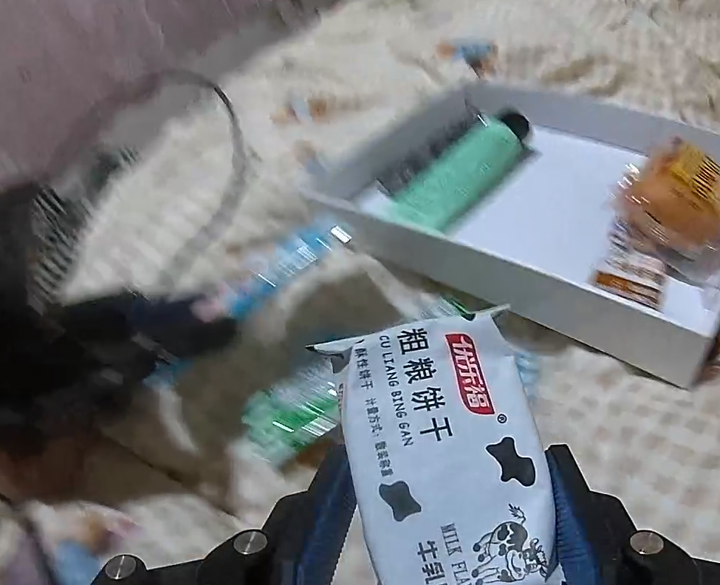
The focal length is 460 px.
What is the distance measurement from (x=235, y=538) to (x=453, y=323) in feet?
0.25

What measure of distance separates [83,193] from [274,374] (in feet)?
2.29

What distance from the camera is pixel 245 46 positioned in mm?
1570

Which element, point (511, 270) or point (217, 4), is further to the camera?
point (217, 4)

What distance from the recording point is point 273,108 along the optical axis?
498mm

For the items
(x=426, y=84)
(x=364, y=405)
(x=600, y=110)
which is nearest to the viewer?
(x=364, y=405)

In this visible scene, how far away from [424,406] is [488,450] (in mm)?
19

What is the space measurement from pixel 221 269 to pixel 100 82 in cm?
146.6

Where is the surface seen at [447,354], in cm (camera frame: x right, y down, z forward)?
(2.2, 1.6, 11.5)

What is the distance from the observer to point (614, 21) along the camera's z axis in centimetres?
38.4

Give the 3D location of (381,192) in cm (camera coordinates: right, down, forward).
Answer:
(1.5, -7.5, 33.8)

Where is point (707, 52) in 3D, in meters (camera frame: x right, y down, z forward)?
(0.330, -0.260, 0.313)

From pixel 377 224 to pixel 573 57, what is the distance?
25.5 centimetres

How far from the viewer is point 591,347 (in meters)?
0.20

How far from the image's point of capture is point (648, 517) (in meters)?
0.11

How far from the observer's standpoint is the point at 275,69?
0.58 m

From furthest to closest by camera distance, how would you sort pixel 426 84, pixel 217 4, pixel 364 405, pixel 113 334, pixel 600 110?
pixel 217 4, pixel 426 84, pixel 600 110, pixel 113 334, pixel 364 405

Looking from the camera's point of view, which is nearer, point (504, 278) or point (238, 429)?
point (504, 278)

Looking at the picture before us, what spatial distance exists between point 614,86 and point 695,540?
353mm

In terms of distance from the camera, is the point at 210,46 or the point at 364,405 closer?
the point at 364,405

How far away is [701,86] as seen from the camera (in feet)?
0.82

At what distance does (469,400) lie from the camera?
0.349ft

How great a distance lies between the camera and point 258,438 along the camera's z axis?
0.737 ft
